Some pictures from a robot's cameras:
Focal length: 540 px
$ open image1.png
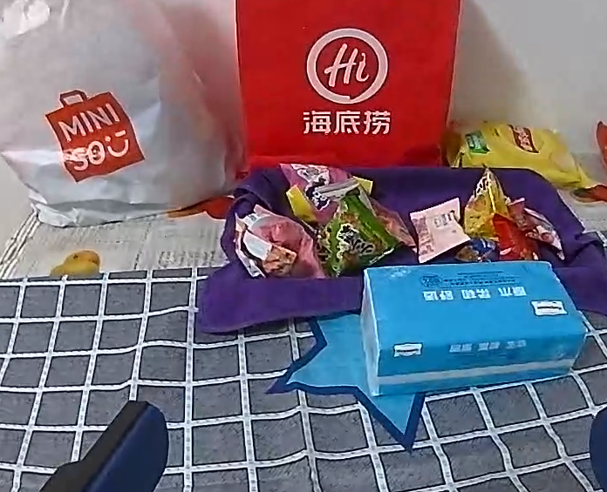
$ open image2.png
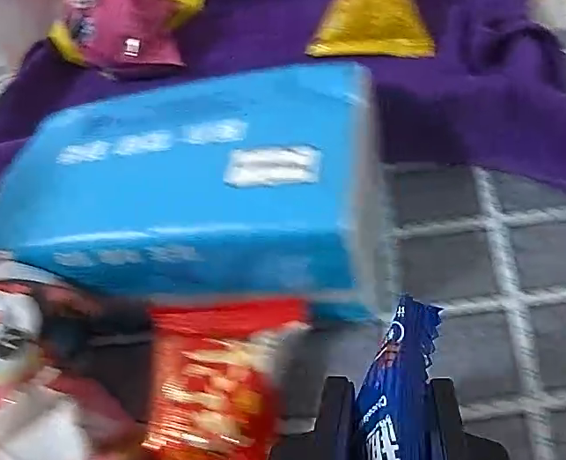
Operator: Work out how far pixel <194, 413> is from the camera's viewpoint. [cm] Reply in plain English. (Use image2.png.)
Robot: Pixel <194, 413> lies at roughly 15.7 centimetres from the camera.
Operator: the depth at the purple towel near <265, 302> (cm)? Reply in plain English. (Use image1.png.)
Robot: The purple towel near <265, 302> lies at roughly 42.1 centimetres from the camera.
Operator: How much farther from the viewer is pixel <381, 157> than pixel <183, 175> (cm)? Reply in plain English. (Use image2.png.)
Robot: Pixel <381, 157> is more remote from the camera than pixel <183, 175> by 5.9 centimetres.
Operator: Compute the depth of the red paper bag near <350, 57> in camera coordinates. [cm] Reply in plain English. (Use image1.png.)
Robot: The red paper bag near <350, 57> has a depth from the camera of 53.2 centimetres.
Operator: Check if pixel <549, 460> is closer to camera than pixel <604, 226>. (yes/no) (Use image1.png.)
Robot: yes
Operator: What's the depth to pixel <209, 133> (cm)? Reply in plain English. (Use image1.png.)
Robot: The camera sees pixel <209, 133> at a depth of 58.3 centimetres.
